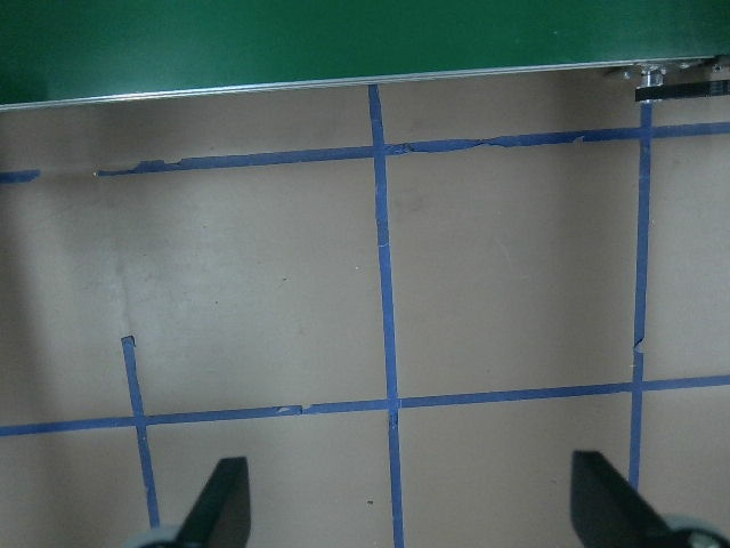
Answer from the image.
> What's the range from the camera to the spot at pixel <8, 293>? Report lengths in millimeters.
Depth: 489 mm.
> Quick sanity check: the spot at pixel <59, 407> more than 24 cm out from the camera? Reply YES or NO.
YES
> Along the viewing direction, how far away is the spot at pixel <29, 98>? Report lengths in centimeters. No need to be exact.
Maybe 39 cm.
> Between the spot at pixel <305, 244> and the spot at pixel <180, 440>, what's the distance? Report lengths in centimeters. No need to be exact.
It's about 23 cm.
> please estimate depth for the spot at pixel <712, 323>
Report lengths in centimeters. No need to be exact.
51 cm, roughly.
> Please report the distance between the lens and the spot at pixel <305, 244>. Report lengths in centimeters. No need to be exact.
I'd estimate 48 cm.
